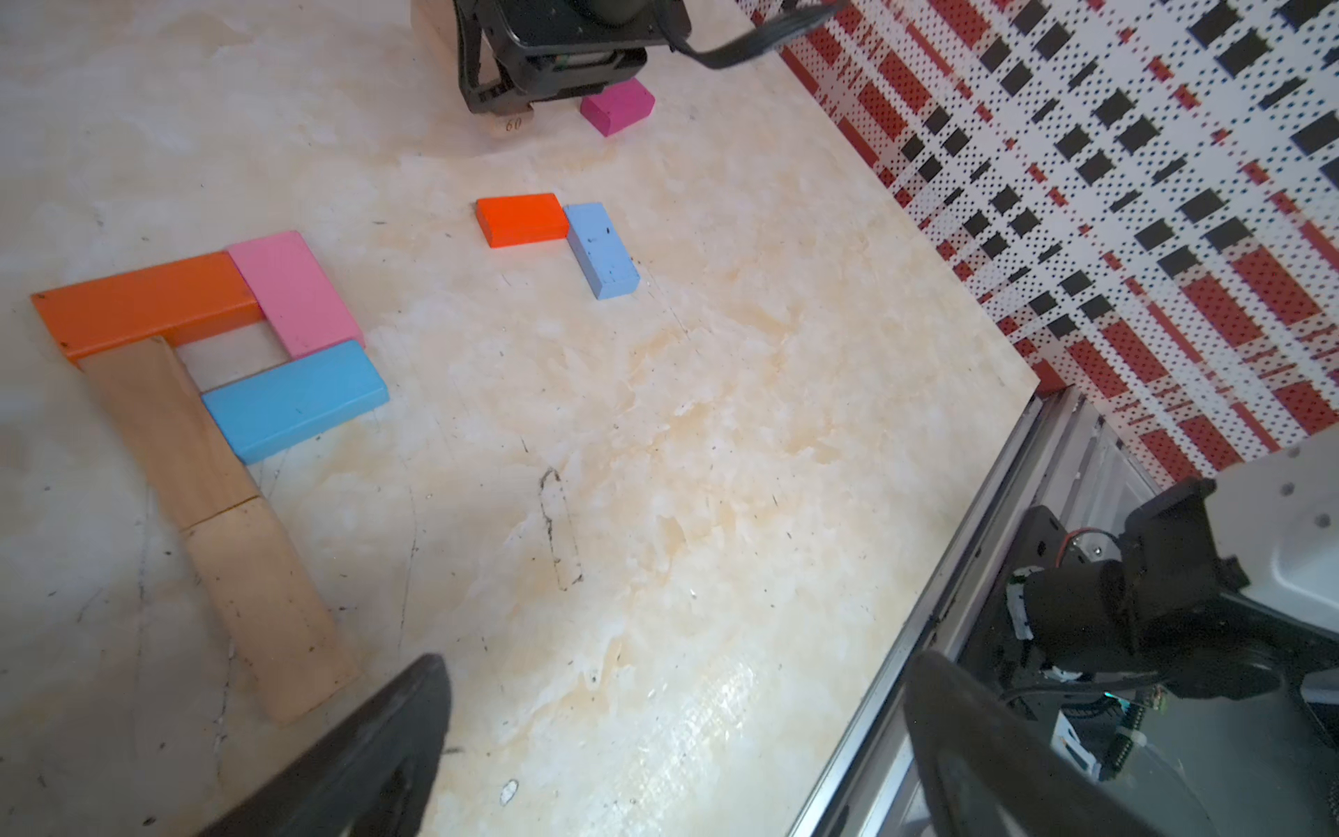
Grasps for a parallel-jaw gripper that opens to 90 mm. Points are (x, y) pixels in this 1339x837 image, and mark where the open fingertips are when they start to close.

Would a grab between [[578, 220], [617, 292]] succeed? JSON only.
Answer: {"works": false, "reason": "too_narrow"}

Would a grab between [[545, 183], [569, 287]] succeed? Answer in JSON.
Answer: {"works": true}

